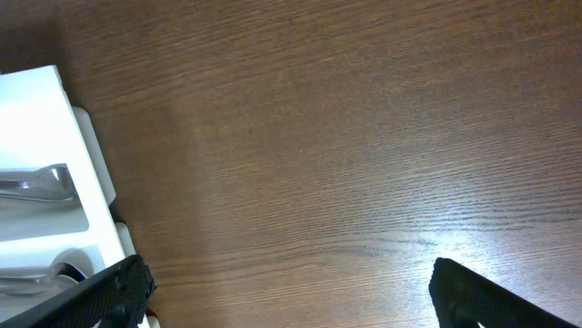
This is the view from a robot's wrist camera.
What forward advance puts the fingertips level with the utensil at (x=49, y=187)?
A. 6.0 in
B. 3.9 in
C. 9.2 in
A
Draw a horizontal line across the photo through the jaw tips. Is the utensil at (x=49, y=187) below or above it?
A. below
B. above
B
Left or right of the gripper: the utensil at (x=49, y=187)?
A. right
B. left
B
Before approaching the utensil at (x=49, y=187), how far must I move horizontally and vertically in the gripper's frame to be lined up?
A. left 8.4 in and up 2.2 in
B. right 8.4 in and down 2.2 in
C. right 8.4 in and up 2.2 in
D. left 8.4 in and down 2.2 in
D
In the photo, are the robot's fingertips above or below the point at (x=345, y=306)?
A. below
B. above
B
